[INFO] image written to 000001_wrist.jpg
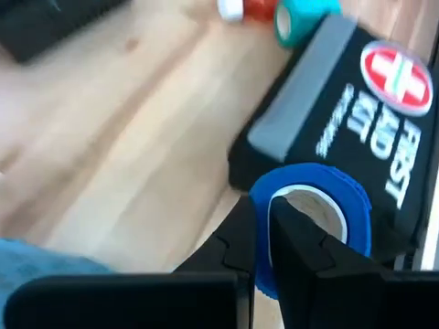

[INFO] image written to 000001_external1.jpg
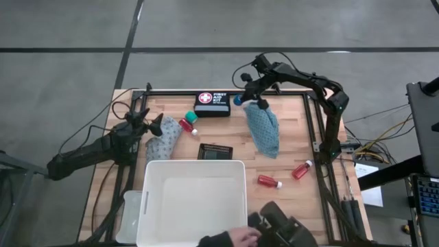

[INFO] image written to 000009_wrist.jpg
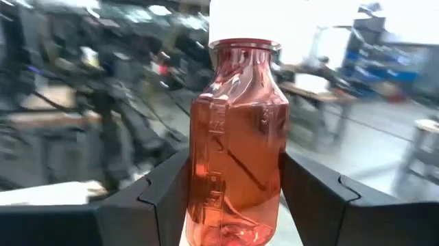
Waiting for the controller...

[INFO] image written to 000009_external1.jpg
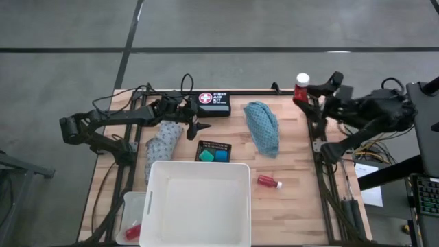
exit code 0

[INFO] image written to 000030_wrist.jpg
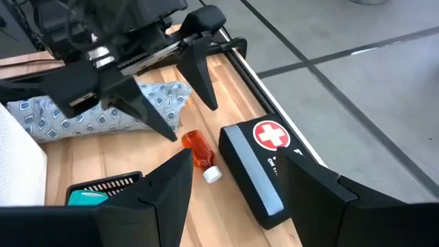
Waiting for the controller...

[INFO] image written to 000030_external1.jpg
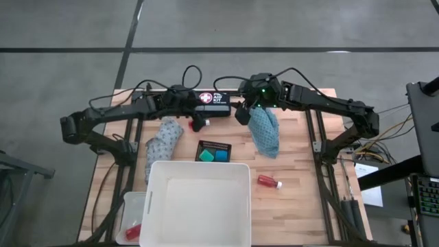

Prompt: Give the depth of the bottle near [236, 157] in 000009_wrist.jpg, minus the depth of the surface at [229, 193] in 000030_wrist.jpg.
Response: -12.1 inches

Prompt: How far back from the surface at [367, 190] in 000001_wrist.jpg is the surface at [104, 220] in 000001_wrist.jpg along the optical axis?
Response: approximately 1.6 inches

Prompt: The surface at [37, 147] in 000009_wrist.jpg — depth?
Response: approximately 71.3 inches

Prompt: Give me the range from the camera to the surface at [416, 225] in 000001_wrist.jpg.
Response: approximately 6.9 inches

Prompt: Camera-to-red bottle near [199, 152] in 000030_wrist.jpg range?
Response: approximately 16.6 inches

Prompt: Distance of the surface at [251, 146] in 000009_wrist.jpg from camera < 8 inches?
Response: yep

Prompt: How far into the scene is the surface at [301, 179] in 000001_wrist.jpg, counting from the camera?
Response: approximately 4.2 inches

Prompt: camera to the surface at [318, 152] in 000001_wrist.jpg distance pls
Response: approximately 7.1 inches

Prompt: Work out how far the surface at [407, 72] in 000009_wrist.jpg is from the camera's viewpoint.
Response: approximately 152.5 inches

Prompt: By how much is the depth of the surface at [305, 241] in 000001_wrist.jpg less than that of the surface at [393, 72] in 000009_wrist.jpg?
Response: 151.4 inches

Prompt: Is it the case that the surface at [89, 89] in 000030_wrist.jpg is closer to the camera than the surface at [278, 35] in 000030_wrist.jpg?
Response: yep

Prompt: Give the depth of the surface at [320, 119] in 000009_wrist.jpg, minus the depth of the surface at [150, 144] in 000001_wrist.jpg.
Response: 124.8 inches

